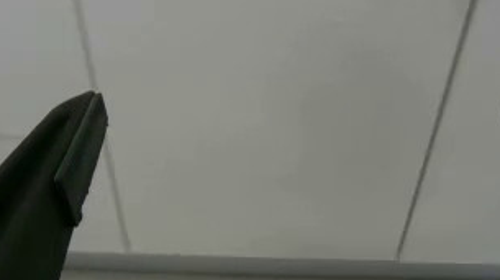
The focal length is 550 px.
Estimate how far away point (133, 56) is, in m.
0.58
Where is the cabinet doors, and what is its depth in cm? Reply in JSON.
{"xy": [258, 51], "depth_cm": 58.0}
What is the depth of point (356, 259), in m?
0.80
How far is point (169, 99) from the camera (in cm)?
62.0
